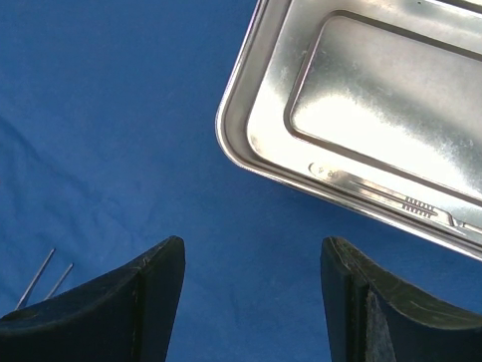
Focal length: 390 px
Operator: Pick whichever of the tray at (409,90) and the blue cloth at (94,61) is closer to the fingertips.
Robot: The tray.
